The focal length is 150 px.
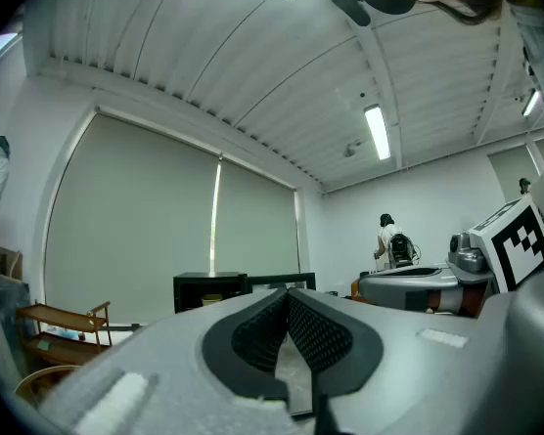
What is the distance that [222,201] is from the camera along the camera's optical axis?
6.304 feet

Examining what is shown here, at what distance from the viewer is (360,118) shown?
1674mm

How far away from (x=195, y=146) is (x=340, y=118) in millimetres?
2036

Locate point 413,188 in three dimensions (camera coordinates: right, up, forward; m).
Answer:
(2.973, 0.639, 2.315)

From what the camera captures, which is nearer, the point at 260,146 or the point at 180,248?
the point at 180,248

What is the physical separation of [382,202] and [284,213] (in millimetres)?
2208

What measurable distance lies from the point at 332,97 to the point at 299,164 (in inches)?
59.40

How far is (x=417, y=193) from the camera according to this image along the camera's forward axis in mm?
2252

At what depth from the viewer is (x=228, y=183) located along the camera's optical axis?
204.7 centimetres

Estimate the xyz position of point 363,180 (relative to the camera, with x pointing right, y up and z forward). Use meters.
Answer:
(2.100, 0.872, 2.992)

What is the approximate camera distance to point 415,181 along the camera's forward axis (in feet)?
7.535

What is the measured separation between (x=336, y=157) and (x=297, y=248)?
1965 millimetres

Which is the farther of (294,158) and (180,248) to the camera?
(294,158)

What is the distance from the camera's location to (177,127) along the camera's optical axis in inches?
58.46

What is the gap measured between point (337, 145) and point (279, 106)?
1.245 m

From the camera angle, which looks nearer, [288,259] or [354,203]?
[288,259]

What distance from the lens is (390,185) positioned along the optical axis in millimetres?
2672

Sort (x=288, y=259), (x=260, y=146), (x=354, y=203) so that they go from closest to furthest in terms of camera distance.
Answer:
(x=260, y=146) < (x=288, y=259) < (x=354, y=203)

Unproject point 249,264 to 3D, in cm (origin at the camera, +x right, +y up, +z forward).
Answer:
(-32.7, -65.8, 201.1)

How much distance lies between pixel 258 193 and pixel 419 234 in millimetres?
3241

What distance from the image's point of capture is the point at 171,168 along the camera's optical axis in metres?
1.504

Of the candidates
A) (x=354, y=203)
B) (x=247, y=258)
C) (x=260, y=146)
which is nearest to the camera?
(x=247, y=258)

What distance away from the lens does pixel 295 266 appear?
2.730 m
